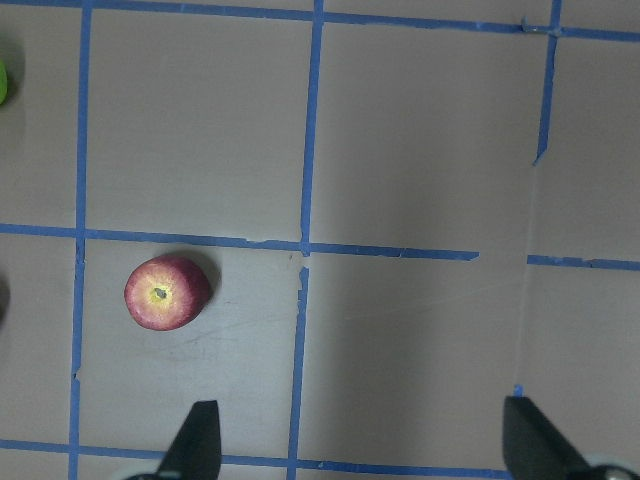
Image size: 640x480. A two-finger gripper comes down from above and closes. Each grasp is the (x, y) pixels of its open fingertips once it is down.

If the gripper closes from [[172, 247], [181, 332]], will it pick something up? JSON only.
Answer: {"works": true}

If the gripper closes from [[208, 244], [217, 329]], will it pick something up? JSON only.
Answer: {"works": false, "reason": "slips"}

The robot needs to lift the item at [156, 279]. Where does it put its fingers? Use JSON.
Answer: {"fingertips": [[147, 251], [191, 330]]}

